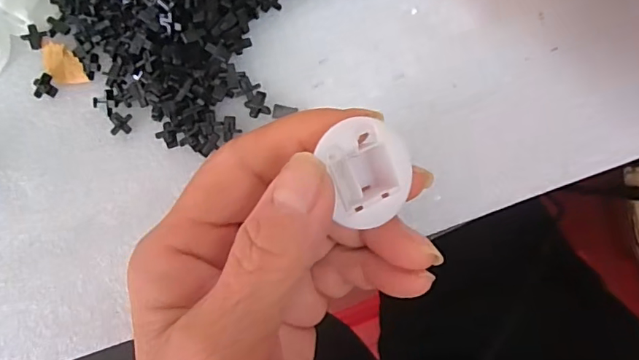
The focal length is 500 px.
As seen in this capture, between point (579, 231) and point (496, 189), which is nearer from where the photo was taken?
point (496, 189)

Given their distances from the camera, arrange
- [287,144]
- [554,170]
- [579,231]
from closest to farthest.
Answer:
[287,144] < [554,170] < [579,231]

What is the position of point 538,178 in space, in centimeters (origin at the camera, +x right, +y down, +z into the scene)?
(8.2, 0.0, 19.5)

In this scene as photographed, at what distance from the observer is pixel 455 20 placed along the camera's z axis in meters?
0.204

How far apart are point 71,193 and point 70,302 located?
45 millimetres

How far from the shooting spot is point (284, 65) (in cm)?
20.5

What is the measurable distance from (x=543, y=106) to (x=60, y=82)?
19.5cm

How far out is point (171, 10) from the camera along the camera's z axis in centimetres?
19.0

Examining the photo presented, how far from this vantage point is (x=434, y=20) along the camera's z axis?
0.205 m

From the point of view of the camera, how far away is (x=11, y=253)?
199 millimetres

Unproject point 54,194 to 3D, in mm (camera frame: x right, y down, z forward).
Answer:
(-113, 6, 203)

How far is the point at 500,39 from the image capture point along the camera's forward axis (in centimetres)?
20.3

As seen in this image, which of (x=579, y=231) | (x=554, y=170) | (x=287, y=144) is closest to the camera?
(x=287, y=144)

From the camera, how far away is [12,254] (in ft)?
0.653

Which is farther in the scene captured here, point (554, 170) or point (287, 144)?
point (554, 170)

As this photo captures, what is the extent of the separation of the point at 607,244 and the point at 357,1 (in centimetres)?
42.6

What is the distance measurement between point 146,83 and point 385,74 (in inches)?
3.75

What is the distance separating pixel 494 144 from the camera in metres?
0.198

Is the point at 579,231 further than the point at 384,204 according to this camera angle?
Yes

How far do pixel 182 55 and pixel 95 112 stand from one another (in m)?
0.046

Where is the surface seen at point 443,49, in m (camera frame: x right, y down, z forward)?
(0.048, -0.051, 0.203)

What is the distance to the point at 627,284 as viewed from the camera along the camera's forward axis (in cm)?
49.6
